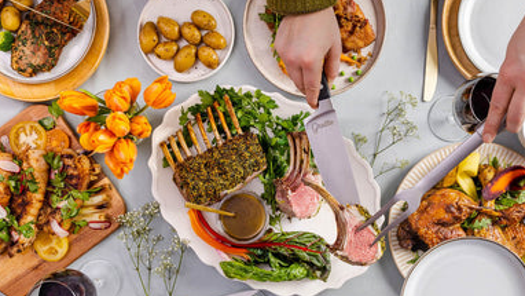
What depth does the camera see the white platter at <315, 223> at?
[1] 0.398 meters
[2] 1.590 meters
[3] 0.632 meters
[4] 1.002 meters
4

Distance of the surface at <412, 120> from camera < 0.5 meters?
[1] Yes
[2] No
2

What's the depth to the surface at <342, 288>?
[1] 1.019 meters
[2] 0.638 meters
1

